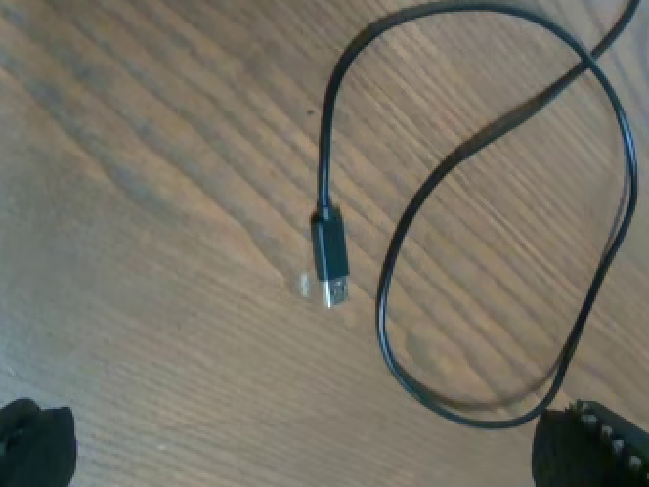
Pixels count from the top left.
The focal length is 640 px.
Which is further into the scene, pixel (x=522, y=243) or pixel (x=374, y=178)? Measured from the camera, the farther of pixel (x=522, y=243) and pixel (x=374, y=178) is pixel (x=522, y=243).
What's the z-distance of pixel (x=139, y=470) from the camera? The camera depth at pixel (x=139, y=470) is 264 mm.
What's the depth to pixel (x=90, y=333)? The camera depth at pixel (x=90, y=333) is 242 mm.
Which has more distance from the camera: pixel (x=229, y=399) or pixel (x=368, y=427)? Comparing pixel (x=368, y=427) with pixel (x=229, y=399), the object at greater depth is pixel (x=368, y=427).
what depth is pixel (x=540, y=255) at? In this image, the depth of pixel (x=540, y=255) is roughly 373 mm.
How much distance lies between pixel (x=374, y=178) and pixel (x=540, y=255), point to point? A straight line from pixel (x=374, y=178) to pixel (x=540, y=255) would be 131 mm long.
